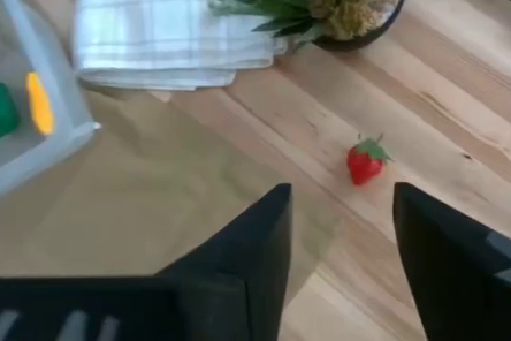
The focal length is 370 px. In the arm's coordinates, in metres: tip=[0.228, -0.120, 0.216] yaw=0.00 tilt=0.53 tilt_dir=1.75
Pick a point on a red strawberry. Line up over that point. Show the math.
Red strawberry: at (365, 164)
Where the gripper would land: (352, 196)
Gap right in the image ≈ 0.012 m
Gap up in the image ≈ 0.028 m
Image right, in the arm's axes = (cos(yaw), sin(yaw)) = (cos(0.00), sin(0.00)) = (1.000, 0.000)
Image up, in the arm's axes = (-sin(yaw), cos(yaw)) = (0.000, 1.000)
Move = gap right × image right + gap up × image up = 0.012 × (1.000, 0.000) + 0.028 × (0.000, 1.000) = (0.012, 0.028) m
Goal = tip + move = (0.228, -0.120) + (0.012, 0.028) = (0.240, -0.092) m
Distance to move = √(0.012² + 0.028²) = 0.030 m
Lined up before the move (within 0.02 m)? 0.030 ≥ 0.02, so no
